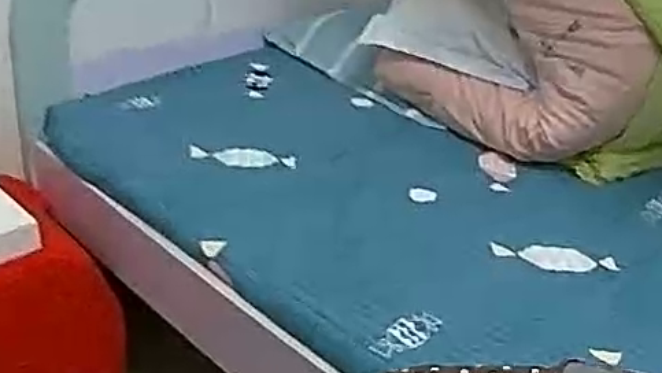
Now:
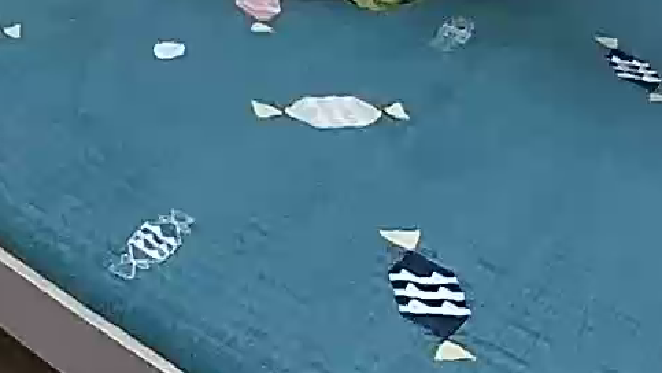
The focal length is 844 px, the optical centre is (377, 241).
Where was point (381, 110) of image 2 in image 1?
[596, 262]
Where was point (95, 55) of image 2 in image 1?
[357, 191]
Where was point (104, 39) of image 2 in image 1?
[365, 179]
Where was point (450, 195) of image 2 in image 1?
[649, 330]
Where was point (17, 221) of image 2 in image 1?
[291, 305]
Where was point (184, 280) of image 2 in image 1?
[430, 364]
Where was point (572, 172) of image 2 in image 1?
out of view
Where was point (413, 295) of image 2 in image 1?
out of view
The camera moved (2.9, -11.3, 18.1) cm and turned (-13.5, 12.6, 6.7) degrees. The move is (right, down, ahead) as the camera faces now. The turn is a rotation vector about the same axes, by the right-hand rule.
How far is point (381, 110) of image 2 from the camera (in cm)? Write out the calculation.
In image 1: (596, 262)
Lens distortion: small
Corrected for the turn = (596, 262) rotated by (13.5, -12.6, -6.7) degrees = (397, 48)
Parallax in y = 48 − 110 = -62 px
Pixels from centre = 48 − 241 = -193 px
Depth = (focal length × move down − pixels from centre × move ahead) / parallax = (844 × (-11.3) − (-193) × 18.1) / (-62) = (-9537.2 − (-3493.3)) / (-62) = -6043.9 / (-62) = 97.5 cm
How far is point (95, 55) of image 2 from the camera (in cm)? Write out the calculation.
In image 1: (357, 191)
Lens distortion: too large to triangulate
Depth ≈ 98.6 cm
